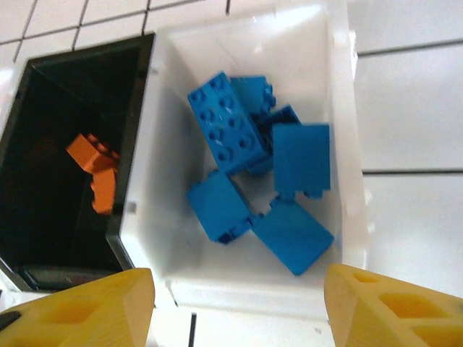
<question>Depth comparison between the long blue lego at column 301, row 146 and the black container: which is farther?</question>
<answer>the black container</answer>
<question>Could you tell me whether the blue brick at column 288, row 230 would fit into a gap 0.02 m wide?</question>
<answer>no</answer>
<question>How much is the distance from the black container at column 84, row 92 to the blue brick at column 288, row 230?</question>
<answer>approx. 0.212 m</answer>
